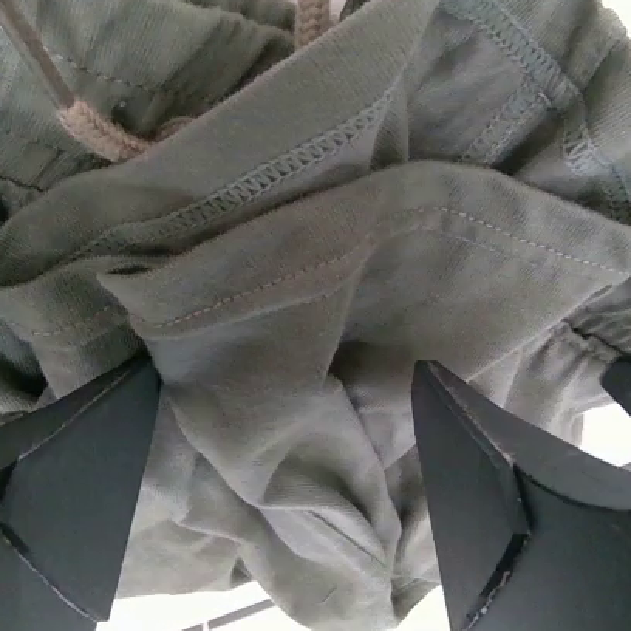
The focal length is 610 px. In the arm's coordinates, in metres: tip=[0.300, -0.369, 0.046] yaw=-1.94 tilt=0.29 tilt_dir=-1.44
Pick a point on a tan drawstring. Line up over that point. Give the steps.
Tan drawstring: at (79, 119)
Going straight down, the gripper lands at: (281, 372)
Offset right in the picture ~ -0.031 m
Offset up in the picture ~ 0.071 m
Picture right, in the arm's axes = (cos(yaw), sin(yaw)) = (cos(-1.94), sin(-1.94)) = (-0.361, -0.933)
Picture up, in the arm's axes = (-sin(yaw), cos(yaw)) = (0.933, -0.361)
Move = offset right * picture right + offset up * picture up = -0.031 * (-0.361, -0.933) + 0.071 * (0.933, -0.361) = (0.077, 0.003) m
Goal = tip + move = (0.300, -0.369) + (0.077, 0.003) = (0.377, -0.366) m
Length of the move = sqrt(0.077**2 + 0.003**2) = 0.077 m
Lined up already (within 0.02 m)? 0.077 >= 0.02, so no
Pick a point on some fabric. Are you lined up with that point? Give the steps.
Fabric: at (450, 183)
Going straight down, the gripper lands at: (281, 372)
Offset right in the picture ~ 0.035 m
Offset up in the picture ~ 0.050 m
Picture right, in the arm's axes = (cos(yaw), sin(yaw)) = (cos(-1.94), sin(-1.94)) = (-0.361, -0.933)
Picture up, in the arm's axes = (-sin(yaw), cos(yaw)) = (0.933, -0.361)
Move = offset right * picture right + offset up * picture up = 0.035 * (-0.361, -0.933) + 0.050 * (0.933, -0.361) = (0.034, -0.051) m
Goal = tip + move = (0.300, -0.369) + (0.034, -0.051) = (0.334, -0.420) m
Length of the move = sqrt(0.034**2 + (-0.051)**2) = 0.061 m
Lined up (within 0.02 m)? 0.061 >= 0.02, so no
